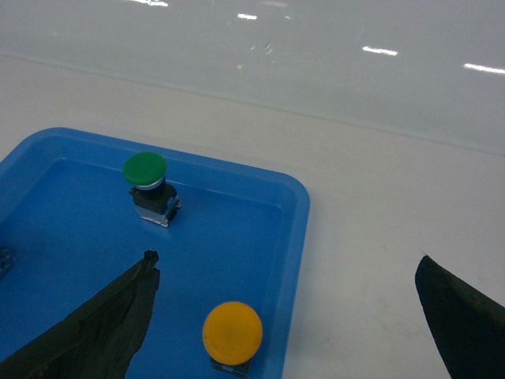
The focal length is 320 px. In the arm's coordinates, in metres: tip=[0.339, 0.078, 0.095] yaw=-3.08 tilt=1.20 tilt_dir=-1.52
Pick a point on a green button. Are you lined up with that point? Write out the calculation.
Green button: pixel (145, 168)
Where the gripper would land if it went straight down: (265, 372)
Error right in the picture ~ -0.106 m
Error up in the picture ~ 0.145 m
Picture right, in the arm's axes = (cos(yaw), sin(yaw)) = (cos(-3.08), sin(-3.08)) = (-0.998, -0.062)
Picture up, in the arm's axes = (-sin(yaw), cos(yaw)) = (0.062, -0.998)
Move = error right * picture right + error up * picture up = -0.106 * (-0.998, -0.062) + 0.145 * (0.062, -0.998) = (0.115, -0.138) m
Goal = tip + move = (0.339, 0.078) + (0.115, -0.138) = (0.454, -0.060) m
Length of the move = sqrt(0.115**2 + (-0.138)**2) = 0.180 m
Lined up (within 0.02 m)? 0.180 >= 0.02, so no
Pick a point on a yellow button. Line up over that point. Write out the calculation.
Yellow button: pixel (231, 332)
Where the gripper would land if it went straight down: (265, 372)
Error right in the picture ~ -0.023 m
Error up in the picture ~ 0.014 m
Picture right, in the arm's axes = (cos(yaw), sin(yaw)) = (cos(-3.08), sin(-3.08)) = (-0.998, -0.062)
Picture up, in the arm's axes = (-sin(yaw), cos(yaw)) = (0.062, -0.998)
Move = error right * picture right + error up * picture up = -0.023 * (-0.998, -0.062) + 0.014 * (0.062, -0.998) = (0.024, -0.013) m
Goal = tip + move = (0.339, 0.078) + (0.024, -0.013) = (0.363, 0.065) m
Length of the move = sqrt(0.024**2 + (-0.013)**2) = 0.027 m
Already lined up (within 0.02 m)? 0.027 >= 0.02, so no
